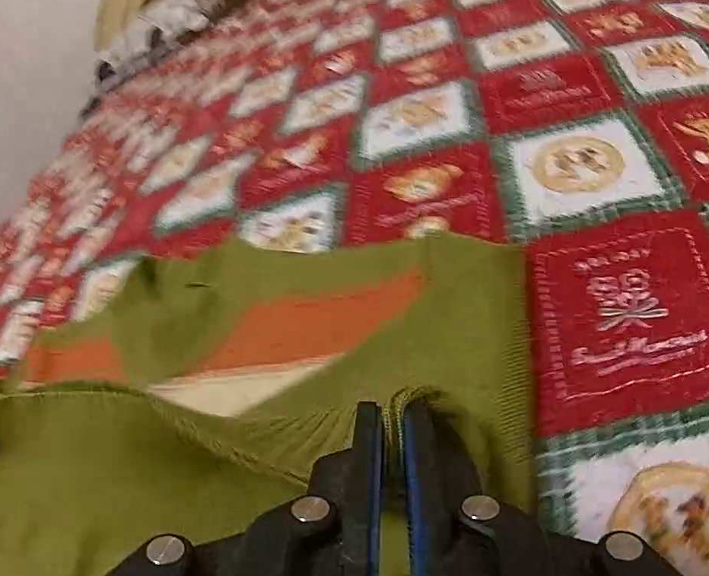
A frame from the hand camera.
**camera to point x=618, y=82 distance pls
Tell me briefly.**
Close to 9.7 in.

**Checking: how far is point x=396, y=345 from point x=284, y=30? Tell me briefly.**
~27.1 in

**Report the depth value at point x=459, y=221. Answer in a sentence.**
It's roughly 9.1 in from the lens.

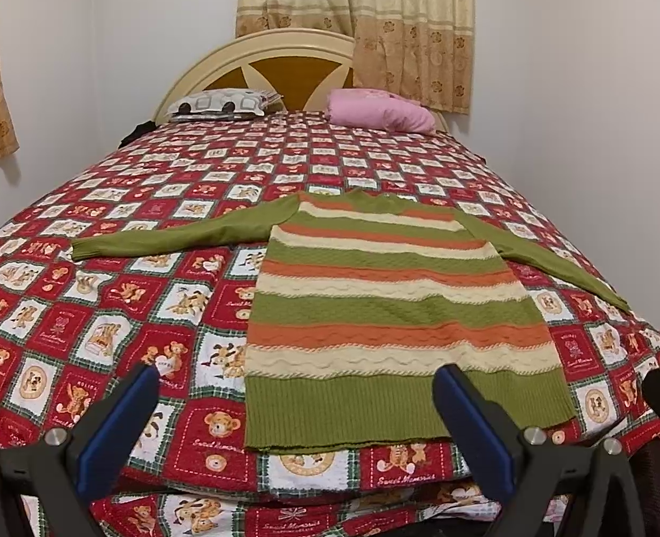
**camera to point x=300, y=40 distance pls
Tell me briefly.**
Close to 62.9 in.

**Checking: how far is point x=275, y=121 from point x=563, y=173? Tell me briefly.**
~65.9 in

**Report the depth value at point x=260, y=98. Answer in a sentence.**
It's roughly 60.7 in from the lens.

